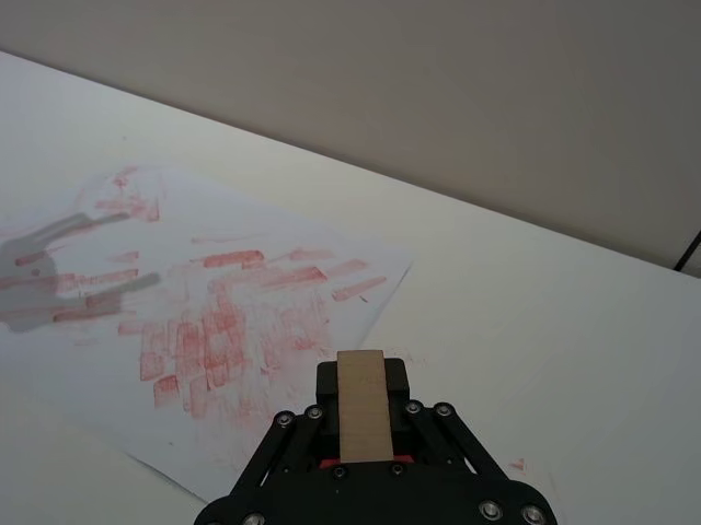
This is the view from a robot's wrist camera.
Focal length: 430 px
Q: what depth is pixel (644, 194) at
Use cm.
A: 31.6
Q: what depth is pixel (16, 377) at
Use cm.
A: 22.8
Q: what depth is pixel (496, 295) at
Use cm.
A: 28.9
